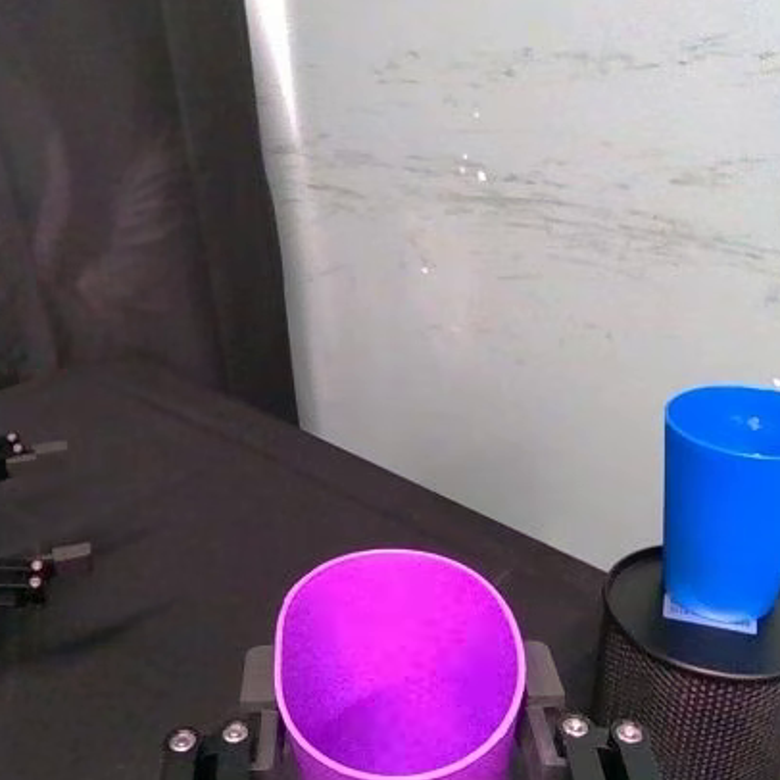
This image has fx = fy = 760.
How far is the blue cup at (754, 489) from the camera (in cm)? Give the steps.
True size ≈ 9.3 cm
Edges: (753, 618), (756, 389)
Size in the image = √((756 − 753)² + (618 − 389)²) = 229 px
Distance from the camera = focal length × true size / size in the image = 760 × 9.3 / 229 = 30.9 cm
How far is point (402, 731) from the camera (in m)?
0.18
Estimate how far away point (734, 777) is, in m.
0.30
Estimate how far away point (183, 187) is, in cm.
87.6
